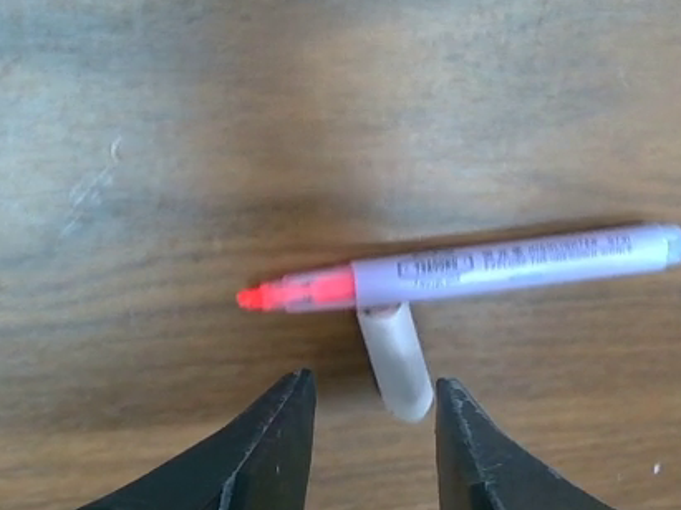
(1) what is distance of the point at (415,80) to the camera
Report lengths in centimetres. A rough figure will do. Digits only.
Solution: 14
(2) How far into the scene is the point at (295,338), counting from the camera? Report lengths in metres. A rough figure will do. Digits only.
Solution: 0.16
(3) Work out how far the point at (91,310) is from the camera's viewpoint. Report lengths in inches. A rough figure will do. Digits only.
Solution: 6
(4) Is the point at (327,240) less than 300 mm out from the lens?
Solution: yes
